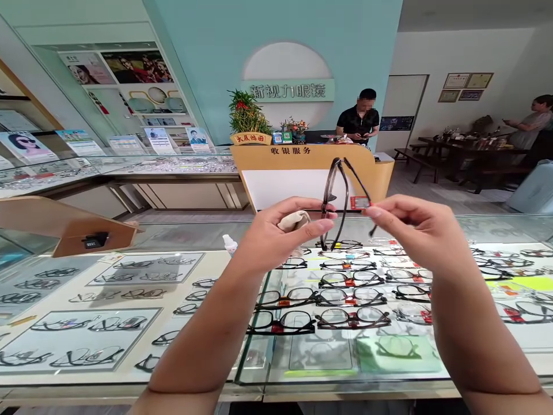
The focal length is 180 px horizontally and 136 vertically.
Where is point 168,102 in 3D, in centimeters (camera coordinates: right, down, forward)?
(-129.2, -174.0, 264.7)

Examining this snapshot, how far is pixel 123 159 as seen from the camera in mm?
2876

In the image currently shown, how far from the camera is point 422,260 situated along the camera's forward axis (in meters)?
0.16

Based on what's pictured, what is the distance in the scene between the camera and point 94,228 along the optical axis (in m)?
0.79

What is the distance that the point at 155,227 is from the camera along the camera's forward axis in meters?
1.18

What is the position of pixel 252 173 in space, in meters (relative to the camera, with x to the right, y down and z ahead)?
(-0.197, -0.409, 1.731)

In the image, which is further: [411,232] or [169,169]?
[169,169]

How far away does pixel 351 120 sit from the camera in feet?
6.07

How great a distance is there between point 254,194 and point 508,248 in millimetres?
1820

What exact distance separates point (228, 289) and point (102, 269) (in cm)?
99.6

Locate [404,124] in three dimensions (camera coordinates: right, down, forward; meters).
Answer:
(2.753, -2.405, 3.420)

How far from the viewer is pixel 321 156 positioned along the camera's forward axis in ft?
4.90

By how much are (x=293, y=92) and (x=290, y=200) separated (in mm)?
2762

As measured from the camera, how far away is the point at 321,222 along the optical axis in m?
0.20

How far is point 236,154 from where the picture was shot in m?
1.71

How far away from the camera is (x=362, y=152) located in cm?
141.8

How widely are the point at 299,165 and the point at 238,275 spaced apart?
153.1 cm

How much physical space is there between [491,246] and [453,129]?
3467 millimetres

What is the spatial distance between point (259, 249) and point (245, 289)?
7.0cm
